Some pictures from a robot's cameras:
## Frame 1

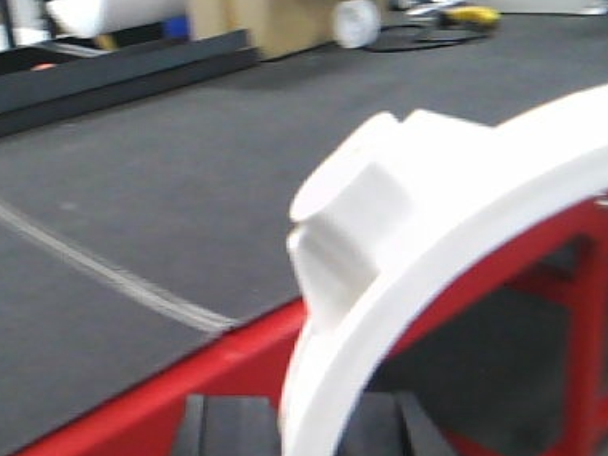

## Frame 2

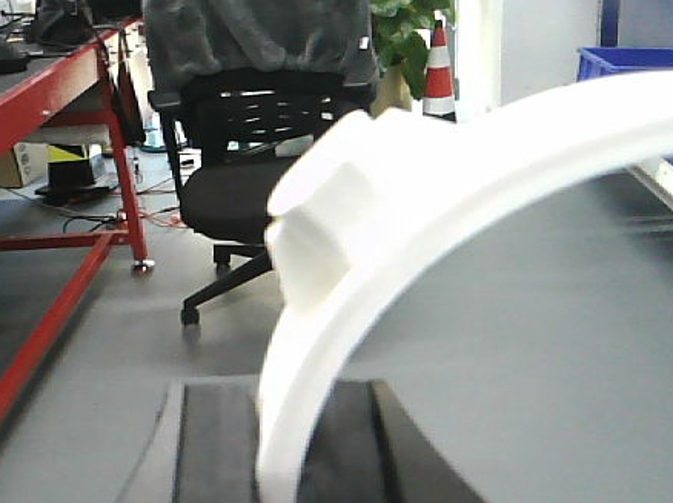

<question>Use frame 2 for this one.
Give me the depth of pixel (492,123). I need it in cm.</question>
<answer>Pixel (492,123) sits 9.4 centimeters from the camera.</answer>
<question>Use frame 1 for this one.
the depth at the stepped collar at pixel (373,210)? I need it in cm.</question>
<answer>The stepped collar at pixel (373,210) has a depth from the camera of 10.1 centimeters.</answer>
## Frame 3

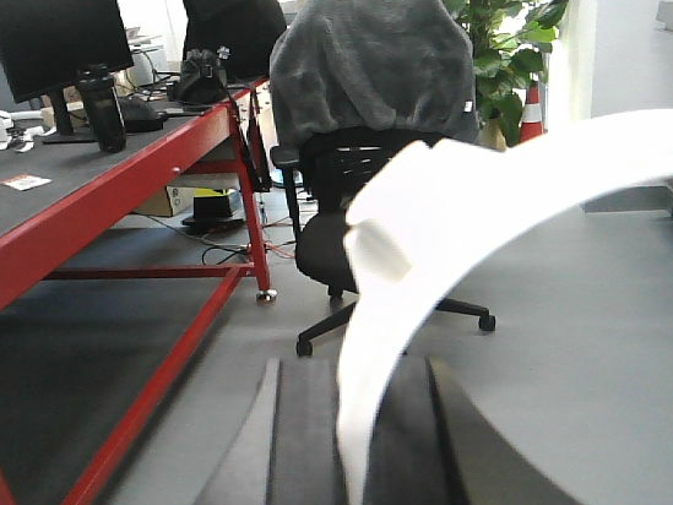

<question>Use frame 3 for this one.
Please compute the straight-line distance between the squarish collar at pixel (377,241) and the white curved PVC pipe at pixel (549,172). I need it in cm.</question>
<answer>A straight line from the squarish collar at pixel (377,241) to the white curved PVC pipe at pixel (549,172) would be 2.9 centimeters long.</answer>
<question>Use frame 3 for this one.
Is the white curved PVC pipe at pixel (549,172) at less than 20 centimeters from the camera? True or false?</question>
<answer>true</answer>
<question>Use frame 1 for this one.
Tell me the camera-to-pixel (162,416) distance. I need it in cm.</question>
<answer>Relative to the camera, pixel (162,416) sits at a depth of 64.2 centimeters.</answer>
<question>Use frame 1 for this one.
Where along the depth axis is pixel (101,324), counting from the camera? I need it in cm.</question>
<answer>The distance between the lens and pixel (101,324) is 76.5 centimeters.</answer>
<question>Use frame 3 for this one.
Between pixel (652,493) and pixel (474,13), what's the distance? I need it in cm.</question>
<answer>The straight-line distance between pixel (652,493) and pixel (474,13) is 195.8 centimeters.</answer>
